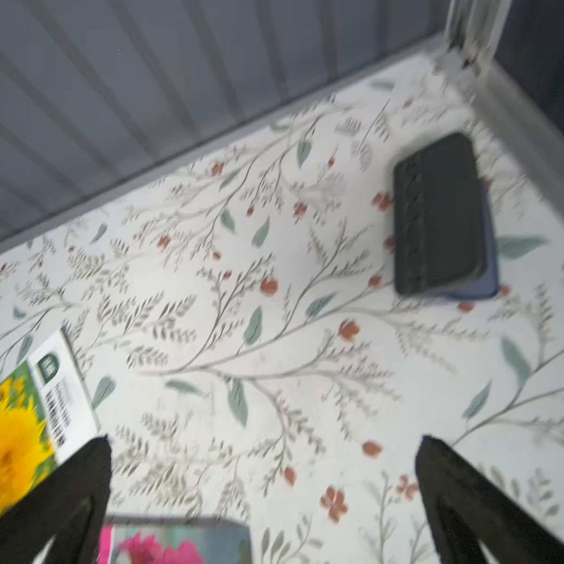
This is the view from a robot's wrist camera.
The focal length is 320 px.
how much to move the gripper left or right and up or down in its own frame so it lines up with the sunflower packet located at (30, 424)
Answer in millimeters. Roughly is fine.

Left: 217 millimetres, down: 152 millimetres.

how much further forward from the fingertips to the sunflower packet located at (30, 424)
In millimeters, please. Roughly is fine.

136 millimetres.

